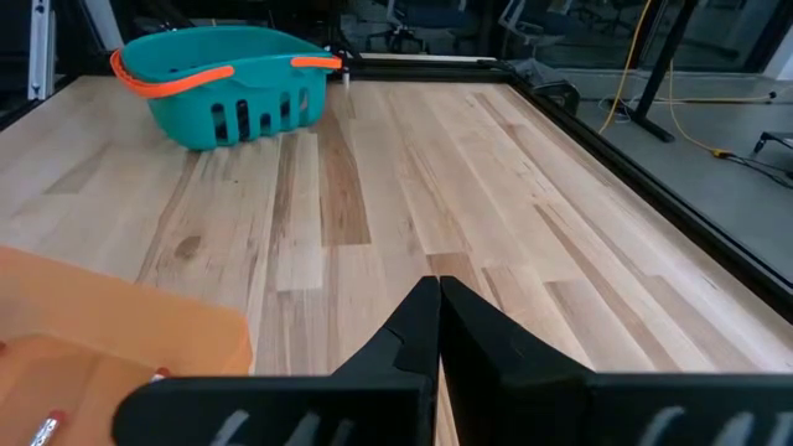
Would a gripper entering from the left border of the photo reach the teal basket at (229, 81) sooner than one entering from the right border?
Yes.
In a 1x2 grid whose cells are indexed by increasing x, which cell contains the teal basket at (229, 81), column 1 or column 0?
Column 0.
